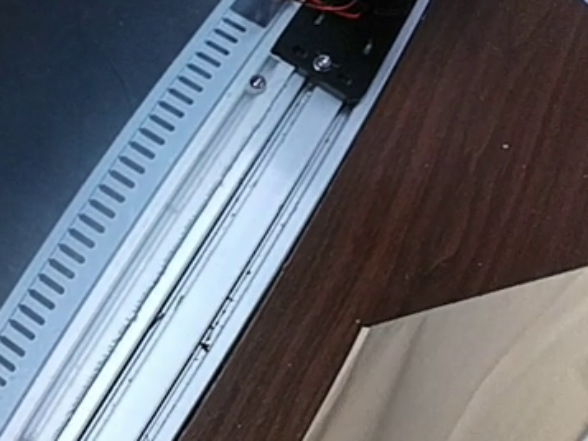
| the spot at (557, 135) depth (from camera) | 413mm |
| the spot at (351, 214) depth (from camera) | 358mm |
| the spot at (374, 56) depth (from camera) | 377mm |
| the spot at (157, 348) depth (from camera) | 313mm |
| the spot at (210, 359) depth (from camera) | 319mm |
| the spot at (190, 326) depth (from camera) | 320mm |
